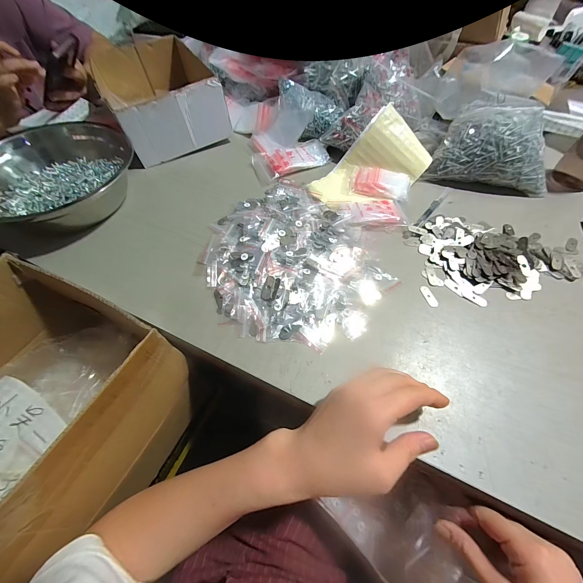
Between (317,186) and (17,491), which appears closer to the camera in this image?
(17,491)

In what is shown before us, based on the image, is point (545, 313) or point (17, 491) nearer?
point (17, 491)

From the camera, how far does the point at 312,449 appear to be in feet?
0.74

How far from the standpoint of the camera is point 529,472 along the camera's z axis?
26.2cm

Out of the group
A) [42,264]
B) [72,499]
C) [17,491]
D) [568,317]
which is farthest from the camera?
[42,264]

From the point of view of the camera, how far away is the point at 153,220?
471mm

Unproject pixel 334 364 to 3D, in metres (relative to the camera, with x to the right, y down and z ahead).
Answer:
(0.050, 0.085, 0.320)

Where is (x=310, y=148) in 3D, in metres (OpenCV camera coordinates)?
(0.036, -0.276, 0.525)

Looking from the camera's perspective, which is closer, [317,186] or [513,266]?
[513,266]

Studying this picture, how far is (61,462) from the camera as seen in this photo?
0.24 meters

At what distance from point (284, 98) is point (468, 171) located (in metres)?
0.37

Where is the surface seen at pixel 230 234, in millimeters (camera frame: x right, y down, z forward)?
(-90, -85, 402)

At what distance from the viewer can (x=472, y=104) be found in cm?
43.9

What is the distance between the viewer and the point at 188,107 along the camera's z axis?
1.557ft

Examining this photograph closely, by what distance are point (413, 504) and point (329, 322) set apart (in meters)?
0.26

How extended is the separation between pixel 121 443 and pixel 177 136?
498 millimetres

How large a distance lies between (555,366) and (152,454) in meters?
0.51

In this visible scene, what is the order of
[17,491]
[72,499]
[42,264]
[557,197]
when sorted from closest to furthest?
[17,491]
[72,499]
[42,264]
[557,197]

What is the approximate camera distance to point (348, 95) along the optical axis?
0.56 meters

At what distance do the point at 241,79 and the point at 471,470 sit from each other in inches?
29.52

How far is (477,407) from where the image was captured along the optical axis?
0.29m

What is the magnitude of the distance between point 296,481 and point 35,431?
39.1 cm

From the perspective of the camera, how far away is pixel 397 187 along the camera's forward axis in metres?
0.46
